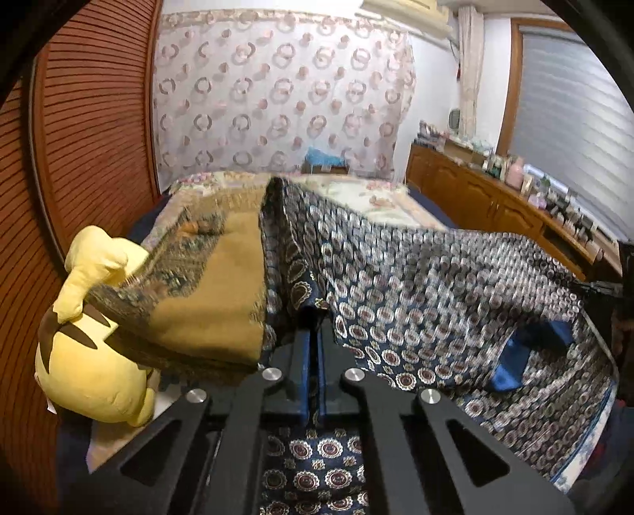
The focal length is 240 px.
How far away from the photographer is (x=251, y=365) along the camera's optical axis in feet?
0.44

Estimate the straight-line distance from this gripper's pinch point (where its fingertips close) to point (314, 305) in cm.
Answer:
2.1

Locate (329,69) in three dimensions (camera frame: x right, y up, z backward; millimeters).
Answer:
(128, 1574, -1516)

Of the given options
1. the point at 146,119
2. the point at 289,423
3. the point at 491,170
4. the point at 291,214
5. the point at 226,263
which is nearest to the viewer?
the point at 289,423

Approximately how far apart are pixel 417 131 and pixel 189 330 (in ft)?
8.32

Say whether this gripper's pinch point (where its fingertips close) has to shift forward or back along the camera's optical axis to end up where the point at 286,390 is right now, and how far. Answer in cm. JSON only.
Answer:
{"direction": "back", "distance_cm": 5.9}

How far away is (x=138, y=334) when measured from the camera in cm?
12.4

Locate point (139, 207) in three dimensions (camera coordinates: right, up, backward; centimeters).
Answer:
(-73.6, 23.5, -81.3)

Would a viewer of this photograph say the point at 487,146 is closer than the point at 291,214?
No

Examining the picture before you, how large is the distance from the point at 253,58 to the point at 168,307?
2.05 metres

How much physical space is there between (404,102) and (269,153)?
4.339 ft

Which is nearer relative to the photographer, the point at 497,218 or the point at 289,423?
the point at 289,423

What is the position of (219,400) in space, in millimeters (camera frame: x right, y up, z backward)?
(-30, -43, -64)

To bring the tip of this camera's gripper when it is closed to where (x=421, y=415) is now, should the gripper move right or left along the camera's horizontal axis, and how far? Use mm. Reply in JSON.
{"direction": "right", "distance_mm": 31}

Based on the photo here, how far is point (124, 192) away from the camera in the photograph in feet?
2.22

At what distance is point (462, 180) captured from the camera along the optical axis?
1526mm

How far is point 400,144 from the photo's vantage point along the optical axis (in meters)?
2.05

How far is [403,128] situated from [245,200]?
2259mm

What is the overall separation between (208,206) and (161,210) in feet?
2.50

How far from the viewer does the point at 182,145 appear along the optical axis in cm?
161.9

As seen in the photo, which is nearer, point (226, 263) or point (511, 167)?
point (226, 263)

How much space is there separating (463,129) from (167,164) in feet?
8.63

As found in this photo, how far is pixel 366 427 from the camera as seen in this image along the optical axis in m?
0.06

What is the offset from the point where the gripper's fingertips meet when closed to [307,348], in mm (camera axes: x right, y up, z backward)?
(-2, 1, 38)

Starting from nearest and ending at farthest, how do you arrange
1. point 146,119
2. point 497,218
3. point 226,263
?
point 226,263 < point 146,119 < point 497,218

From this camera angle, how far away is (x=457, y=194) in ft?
5.26

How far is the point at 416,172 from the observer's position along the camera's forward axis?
6.843 ft
